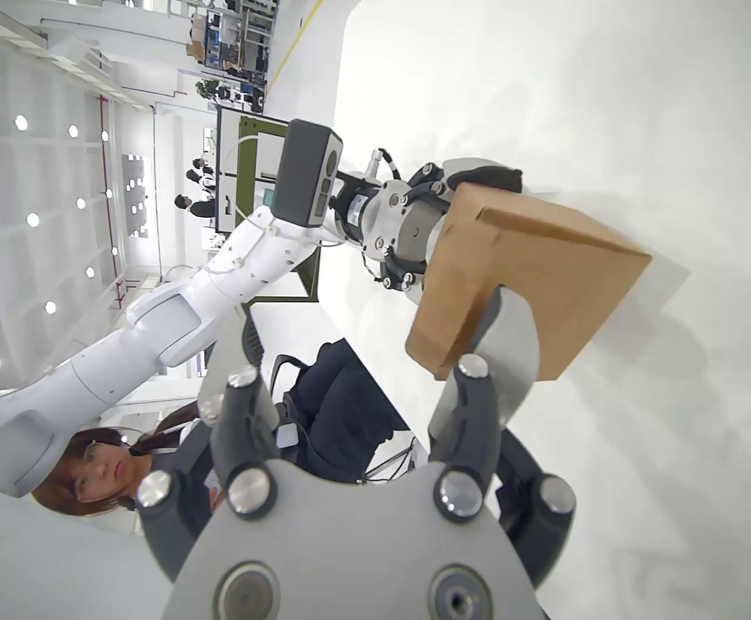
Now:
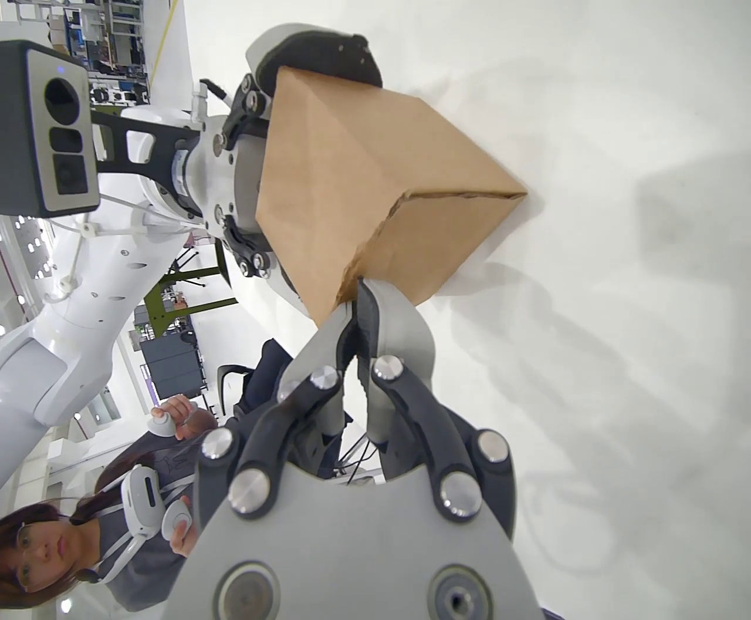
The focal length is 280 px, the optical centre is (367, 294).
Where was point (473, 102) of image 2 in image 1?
[586, 214]
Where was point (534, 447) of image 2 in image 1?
[577, 481]
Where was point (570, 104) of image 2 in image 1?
[658, 239]
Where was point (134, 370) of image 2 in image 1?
hidden
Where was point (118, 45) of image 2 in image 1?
[247, 51]
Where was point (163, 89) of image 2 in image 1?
[278, 98]
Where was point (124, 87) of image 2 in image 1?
[245, 90]
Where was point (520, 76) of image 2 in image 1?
[626, 208]
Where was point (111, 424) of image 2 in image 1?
[159, 377]
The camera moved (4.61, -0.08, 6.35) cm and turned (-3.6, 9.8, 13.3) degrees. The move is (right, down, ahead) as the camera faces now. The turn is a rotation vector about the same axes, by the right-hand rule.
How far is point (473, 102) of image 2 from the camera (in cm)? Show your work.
Same point in image 1: (586, 214)
Lens distortion: too large to triangulate
Estimated depth ≈ 13.1 cm
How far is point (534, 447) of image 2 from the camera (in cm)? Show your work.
Same point in image 1: (577, 481)
Lens distortion: too large to triangulate
Estimated depth ≈ 15.2 cm
